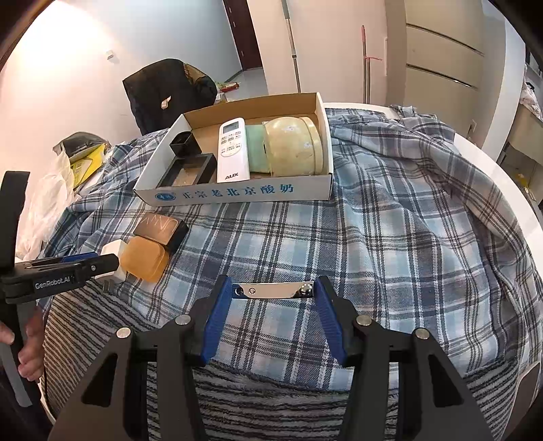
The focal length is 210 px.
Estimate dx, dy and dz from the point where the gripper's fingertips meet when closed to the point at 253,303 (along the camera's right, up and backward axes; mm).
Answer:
(-15, -26, -34)

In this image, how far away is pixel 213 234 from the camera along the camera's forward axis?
0.210 meters

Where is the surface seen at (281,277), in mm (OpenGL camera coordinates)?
(9, -43, -172)

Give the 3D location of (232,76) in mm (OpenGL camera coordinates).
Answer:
(-705, 2790, -3095)

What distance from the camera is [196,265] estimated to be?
0.630ft

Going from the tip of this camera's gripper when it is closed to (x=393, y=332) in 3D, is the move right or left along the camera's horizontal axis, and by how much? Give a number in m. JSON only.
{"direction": "right", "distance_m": 0.050}

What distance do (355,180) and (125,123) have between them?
2086mm

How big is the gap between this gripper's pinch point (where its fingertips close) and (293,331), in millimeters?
49

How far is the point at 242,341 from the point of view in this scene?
145 mm

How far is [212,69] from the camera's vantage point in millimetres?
2505

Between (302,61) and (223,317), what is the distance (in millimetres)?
1641

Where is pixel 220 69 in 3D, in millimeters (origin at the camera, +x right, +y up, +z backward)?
(-846, 2624, -2694)

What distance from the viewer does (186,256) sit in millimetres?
200

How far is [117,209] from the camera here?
0.911 ft

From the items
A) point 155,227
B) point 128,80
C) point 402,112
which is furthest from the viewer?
point 128,80

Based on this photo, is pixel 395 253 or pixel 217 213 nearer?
pixel 395 253

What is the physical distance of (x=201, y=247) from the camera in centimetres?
20.3

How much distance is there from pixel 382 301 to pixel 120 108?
2183 mm

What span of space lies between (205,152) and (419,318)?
329 millimetres

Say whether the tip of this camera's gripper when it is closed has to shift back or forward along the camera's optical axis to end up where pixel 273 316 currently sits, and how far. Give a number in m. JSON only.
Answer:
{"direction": "forward", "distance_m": 0.024}

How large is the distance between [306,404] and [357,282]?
10.1 centimetres

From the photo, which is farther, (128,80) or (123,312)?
(128,80)

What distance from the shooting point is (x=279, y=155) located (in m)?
0.176

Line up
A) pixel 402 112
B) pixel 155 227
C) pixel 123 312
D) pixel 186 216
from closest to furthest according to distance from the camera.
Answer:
pixel 123 312, pixel 155 227, pixel 186 216, pixel 402 112

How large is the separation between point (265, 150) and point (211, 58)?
351.9 cm

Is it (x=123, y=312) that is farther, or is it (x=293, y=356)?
(x=123, y=312)

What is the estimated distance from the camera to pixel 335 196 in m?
0.202
